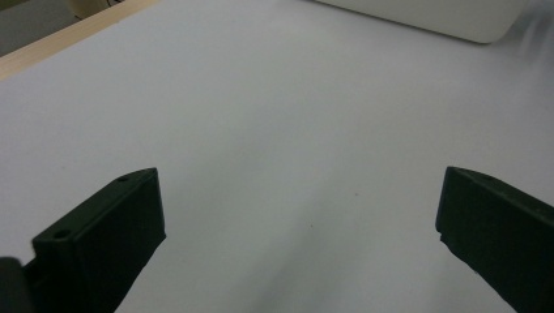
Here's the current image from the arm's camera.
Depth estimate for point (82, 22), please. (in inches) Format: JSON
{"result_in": 15.5}
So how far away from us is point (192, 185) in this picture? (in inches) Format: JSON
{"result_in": 8.1}
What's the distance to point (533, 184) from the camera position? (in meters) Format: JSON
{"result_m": 0.199}
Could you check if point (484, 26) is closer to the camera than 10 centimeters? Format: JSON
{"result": false}
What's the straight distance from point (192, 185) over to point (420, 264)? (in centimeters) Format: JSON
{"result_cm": 15.8}
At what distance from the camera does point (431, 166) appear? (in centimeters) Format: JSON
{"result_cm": 21.1}
